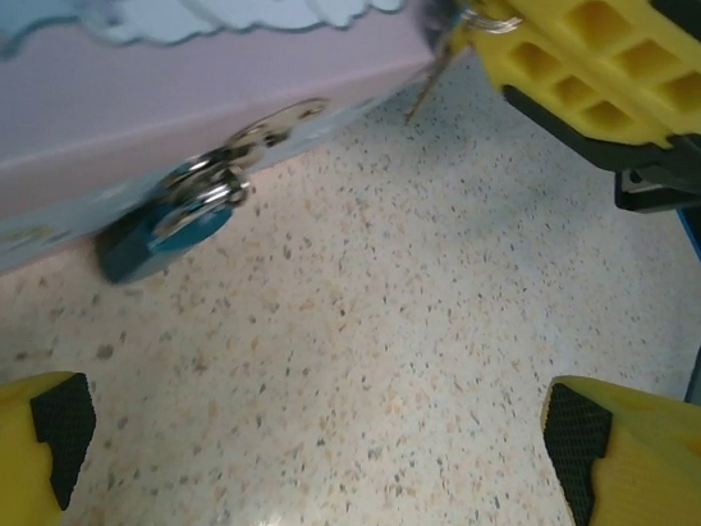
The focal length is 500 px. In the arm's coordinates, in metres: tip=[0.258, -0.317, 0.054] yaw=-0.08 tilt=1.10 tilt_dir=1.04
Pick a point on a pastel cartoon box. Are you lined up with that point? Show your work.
Pastel cartoon box: pixel (257, 30)
Going straight down, the gripper lands at: (199, 415)
Offset right in the image ≈ -0.036 m (measured in the arm's xy plane; from this camera angle, the point appears right of the landing spot)
Offset up in the image ≈ 0.047 m
Image right, in the arm's axes = (cos(yaw), sin(yaw)) = (cos(-0.08), sin(-0.08)) = (0.997, -0.080)
Image up, in the arm's axes = (-sin(yaw), cos(yaw)) = (0.080, 0.997)
Move = offset right × image right + offset up × image up = -0.036 × (0.997, -0.080) + 0.047 × (0.080, 0.997) = (-0.032, 0.050) m
New position = tip + move = (0.258, -0.317) + (-0.032, 0.050) = (0.226, -0.267) m
Distance to move = √((-0.032)² + 0.050²) = 0.059 m
Lined up (within 0.02 m)? 0.059 ≥ 0.02, so no
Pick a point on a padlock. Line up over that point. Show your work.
Padlock: pixel (137, 247)
Going straight down, the gripper lands at: (199, 415)
Offset right in the image ≈ -0.030 m
Offset up in the image ≈ 0.031 m
Image right, in the arm's axes = (cos(yaw), sin(yaw)) = (cos(-0.08), sin(-0.08)) = (0.997, -0.080)
Image up, in the arm's axes = (-sin(yaw), cos(yaw)) = (0.080, 0.997)
Move = offset right × image right + offset up × image up = -0.030 × (0.997, -0.080) + 0.031 × (0.080, 0.997) = (-0.027, 0.033) m
New position = tip + move = (0.258, -0.317) + (-0.027, 0.033) = (0.231, -0.284) m
Distance to move = √((-0.027)² + 0.033²) = 0.043 m
Lined up already (within 0.02 m)? 0.043 ≥ 0.02, so no
